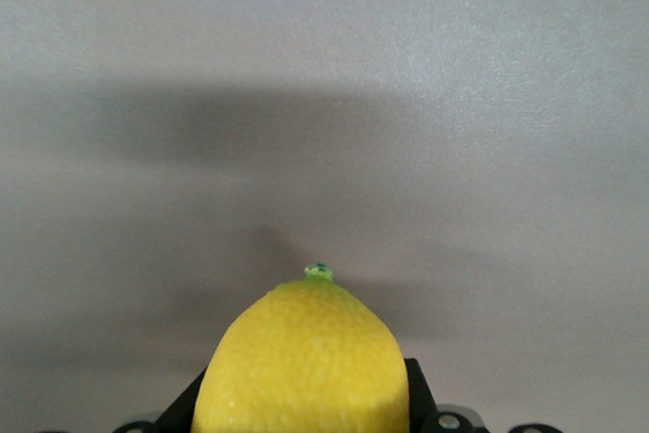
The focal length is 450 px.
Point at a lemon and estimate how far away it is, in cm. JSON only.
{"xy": [300, 408], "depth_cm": 10.3}
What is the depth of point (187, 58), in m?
0.18
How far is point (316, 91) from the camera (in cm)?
18.6
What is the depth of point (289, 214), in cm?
20.0
